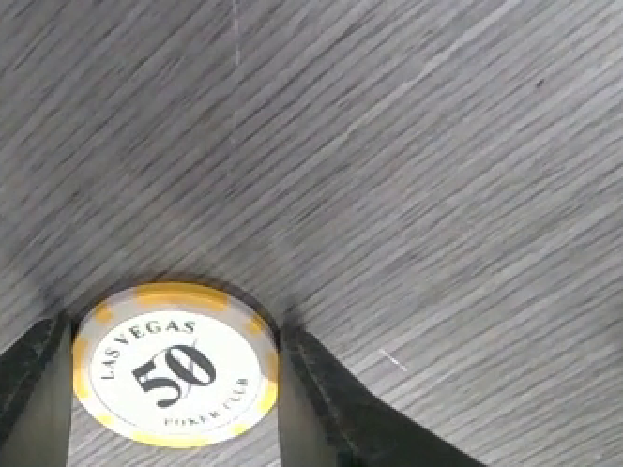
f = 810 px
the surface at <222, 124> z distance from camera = 125 millimeters
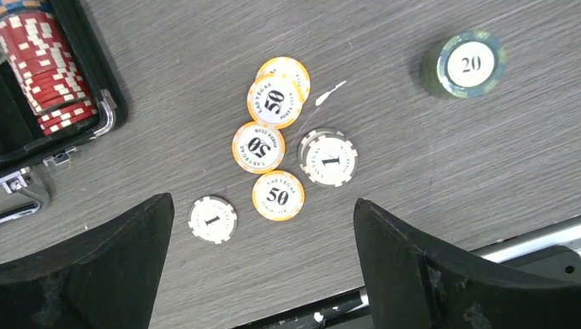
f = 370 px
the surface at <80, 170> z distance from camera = 285 millimeters
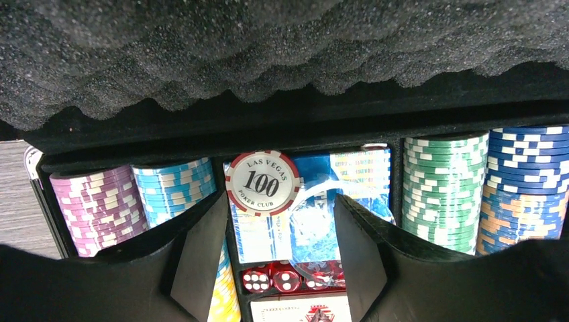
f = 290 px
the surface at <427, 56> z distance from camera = 104 millimeters
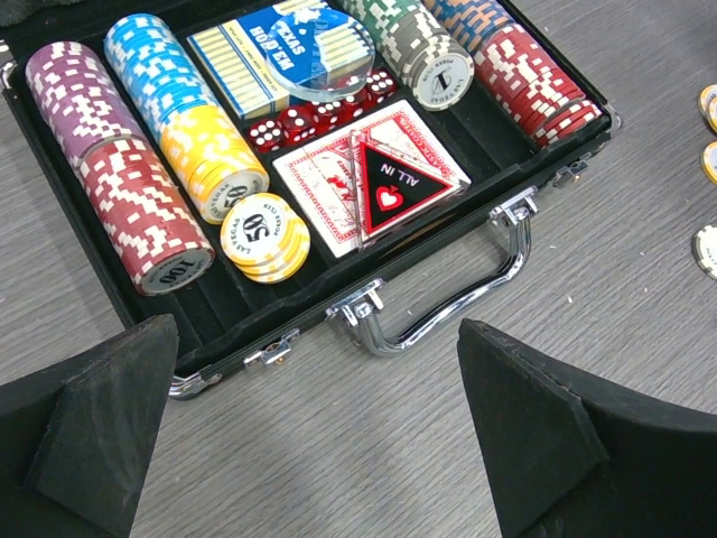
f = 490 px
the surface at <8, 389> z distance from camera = 85 millimeters
